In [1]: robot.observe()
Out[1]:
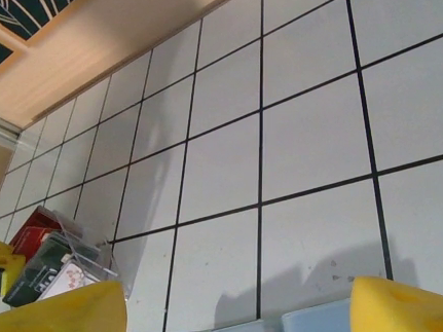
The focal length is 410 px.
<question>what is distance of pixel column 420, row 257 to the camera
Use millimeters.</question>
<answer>247 mm</answer>
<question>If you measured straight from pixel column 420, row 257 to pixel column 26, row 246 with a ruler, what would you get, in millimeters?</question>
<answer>374 mm</answer>
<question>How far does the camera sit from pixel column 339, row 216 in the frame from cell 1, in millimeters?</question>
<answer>294 mm</answer>
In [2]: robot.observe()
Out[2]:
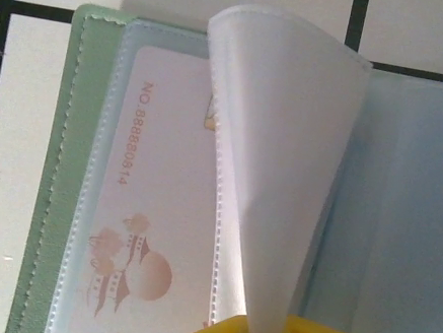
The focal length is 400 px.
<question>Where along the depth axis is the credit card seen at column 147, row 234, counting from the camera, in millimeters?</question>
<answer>108 mm</answer>
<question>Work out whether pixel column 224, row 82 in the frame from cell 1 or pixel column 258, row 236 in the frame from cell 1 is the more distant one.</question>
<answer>pixel column 224, row 82 in the frame from cell 1</answer>
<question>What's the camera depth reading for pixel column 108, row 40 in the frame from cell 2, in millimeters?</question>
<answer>116 mm</answer>
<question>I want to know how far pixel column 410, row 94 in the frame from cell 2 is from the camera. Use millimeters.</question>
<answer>98 mm</answer>
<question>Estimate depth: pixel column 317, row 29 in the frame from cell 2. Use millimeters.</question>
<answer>105 mm</answer>
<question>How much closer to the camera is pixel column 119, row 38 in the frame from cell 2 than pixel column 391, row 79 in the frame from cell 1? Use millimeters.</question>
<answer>197 mm</answer>
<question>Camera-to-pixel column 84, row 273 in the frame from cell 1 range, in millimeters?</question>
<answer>396 mm</answer>
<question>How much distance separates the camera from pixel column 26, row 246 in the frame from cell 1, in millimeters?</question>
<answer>428 mm</answer>
